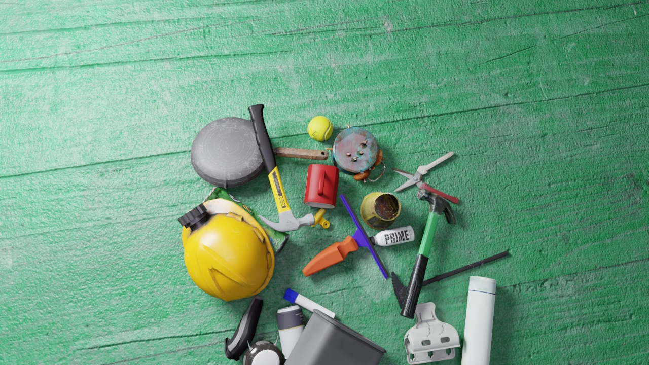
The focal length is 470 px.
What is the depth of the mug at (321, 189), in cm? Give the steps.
Opposite edges: (324, 164), (319, 207)
True size across the line of sight ~ 10.9 cm
Size in pixels = sqrt((324 - 319)**2 + (207 - 164)**2) = 43 px
Depth = focal length * true size / size in pixels = 470 * 10.9 / 43 = 119.1 cm
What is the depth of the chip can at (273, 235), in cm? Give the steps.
Opposite edges: (210, 191), (284, 246)
True size across the line of sight ~ 22.8 cm
Size in pixels = sqrt((284 - 210)**2 + (246 - 191)**2) = 92 px
Depth = focal length * true size / size in pixels = 470 * 22.8 / 92 = 116.5 cm
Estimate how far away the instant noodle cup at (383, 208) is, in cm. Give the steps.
Opposite edges: (360, 210), (400, 210)
True size across the line of sight ~ 10.2 cm
Size in pixels = 400 - 360 = 40 px
Depth = focal length * true size / size in pixels = 470 * 10.2 / 40 = 119.8 cm
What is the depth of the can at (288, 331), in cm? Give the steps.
Opposite edges: (281, 308), (287, 358)
True size across the line of sight ~ 12.0 cm
Size in pixels = sqrt((287 - 281)**2 + (358 - 308)**2) = 50 px
Depth = focal length * true size / size in pixels = 470 * 12.0 / 50 = 112.8 cm
